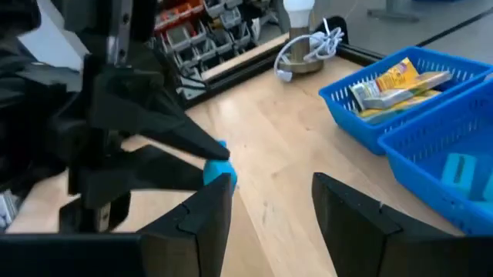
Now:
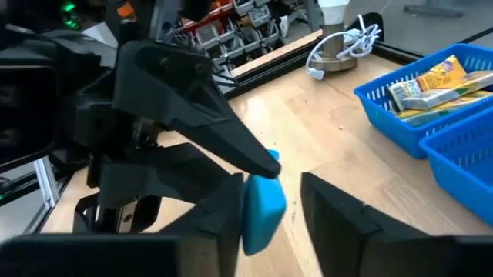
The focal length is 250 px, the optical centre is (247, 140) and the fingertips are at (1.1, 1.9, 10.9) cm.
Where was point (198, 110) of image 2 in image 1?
[157, 117]
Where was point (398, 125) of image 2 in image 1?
[359, 124]
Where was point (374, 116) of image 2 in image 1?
[338, 116]
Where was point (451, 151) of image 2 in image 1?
[405, 148]
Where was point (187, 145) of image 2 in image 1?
[150, 147]
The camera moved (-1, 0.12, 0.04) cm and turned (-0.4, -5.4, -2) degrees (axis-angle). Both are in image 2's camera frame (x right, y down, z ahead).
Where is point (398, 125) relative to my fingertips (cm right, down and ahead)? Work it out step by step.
Match in image 1: (359, 124)
Lens distortion: small
Without the rotation = (359, 124) rotated by (0.4, 5.4, 2) degrees = (389, 126)
Parallax in x = 389 - 398 = -9 px, too small to triangulate
Estimated depth ≈ 26.0 cm
Right of the camera = (x - centre x) · depth / focal length = (398 - 247) · 26.0 / 250 = 15.7 cm
Down from the camera = (y - centre y) · depth / focal length = (125 - 140) · 26.0 / 250 = -1.6 cm
Offset = (right, down, depth) - fingertips = (15.7, -1.6, 26.0) - (1.1, 1.9, 10.9) = (14.6, -3.5, 15.1) cm
If I closed now, would that point be between the fingertips? no
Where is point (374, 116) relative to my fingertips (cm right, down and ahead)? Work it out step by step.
Match in image 1: (338, 116)
Lens distortion: small
Without the rotation = (338, 116) rotated by (0.4, 5.4, 2) degrees = (367, 117)
Parallax in x = 367 - 374 = -7 px, too small to triangulate
Estimated depth ≈ 31.2 cm
Right of the camera ≈ 16.0 cm
Down from the camera ≈ -3.0 cm
Offset = (right, down, depth) - fingertips = (16.0, -3.0, 31.2) - (1.1, 1.9, 10.9) = (14.9, -4.9, 20.3) cm
If I closed now, would that point be between the fingertips? no
